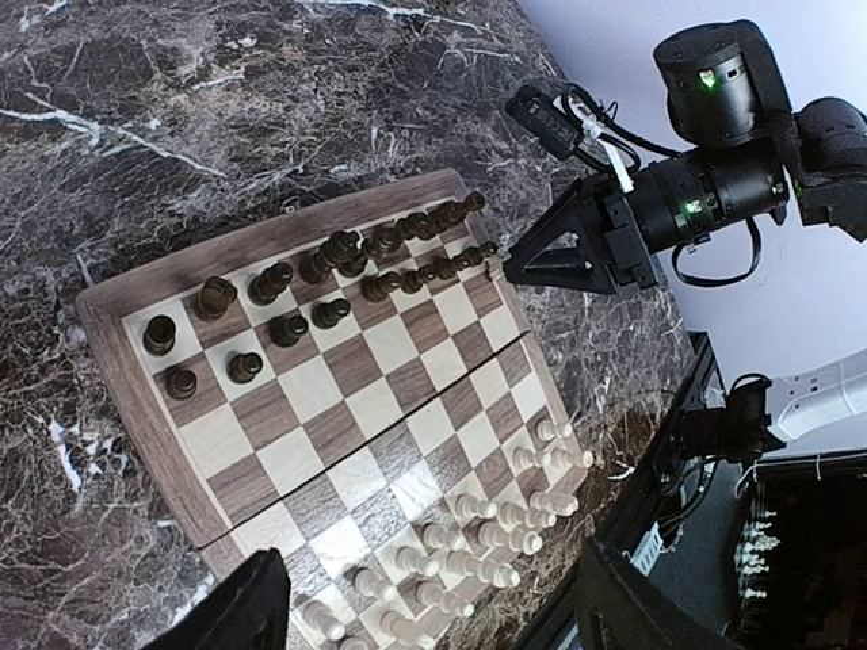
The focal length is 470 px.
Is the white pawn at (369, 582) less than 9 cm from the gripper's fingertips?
no
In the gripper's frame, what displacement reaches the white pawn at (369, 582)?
3.3 cm to the left, 14.5 cm down, 9.7 cm forward
